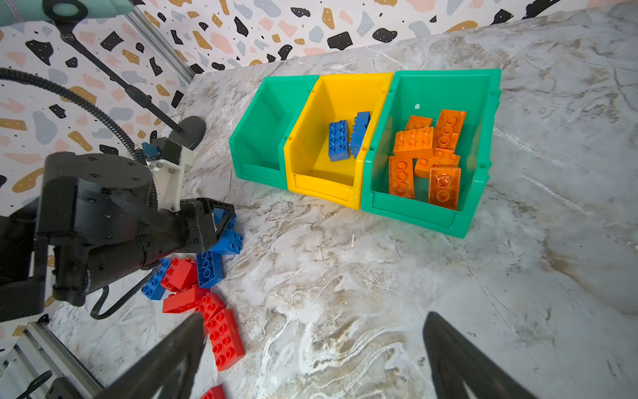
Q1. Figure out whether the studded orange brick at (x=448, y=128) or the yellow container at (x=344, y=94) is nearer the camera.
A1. The studded orange brick, it seems.

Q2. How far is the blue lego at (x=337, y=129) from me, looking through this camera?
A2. Depth: 38.3 centimetres.

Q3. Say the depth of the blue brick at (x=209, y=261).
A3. Estimated at 37.0 centimetres.

